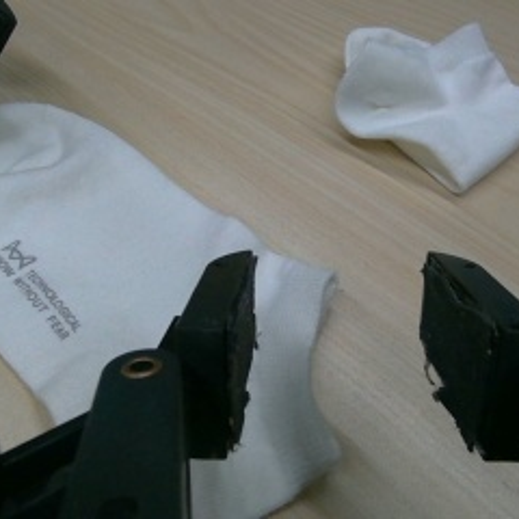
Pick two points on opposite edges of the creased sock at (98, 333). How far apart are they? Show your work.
Real span ≈ 8.4 cm
Edge pixels: (48, 408), (191, 196)
Span in pixels = √((191 − 48)² + (408 − 196)²) = 256 px
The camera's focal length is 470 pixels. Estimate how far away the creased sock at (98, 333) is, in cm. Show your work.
Depth = focal length × real span ÷ span in pixels = 470 × 8.4 ÷ 256 = 15.4 cm
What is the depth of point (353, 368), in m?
0.143
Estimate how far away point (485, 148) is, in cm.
19.5
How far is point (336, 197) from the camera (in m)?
0.187
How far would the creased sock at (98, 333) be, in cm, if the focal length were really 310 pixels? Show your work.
Depth = focal length × real span ÷ span in pixels = 310 × 8.4 ÷ 256 = 10.2 cm
